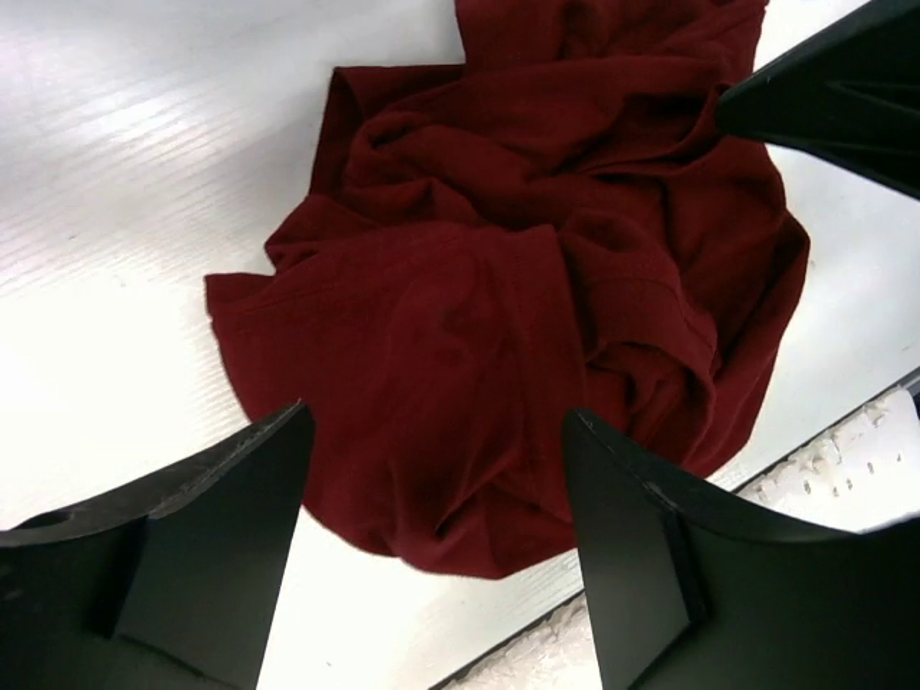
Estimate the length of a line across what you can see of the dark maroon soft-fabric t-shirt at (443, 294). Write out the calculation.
True size: about 24.1 cm
Opposite edges: (217, 336), (802, 230)
Apparent size = sqrt((802 - 217)^2 + (336 - 230)^2) = 595 px
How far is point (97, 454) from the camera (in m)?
0.238
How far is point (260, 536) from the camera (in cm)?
11.3
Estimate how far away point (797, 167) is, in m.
0.305
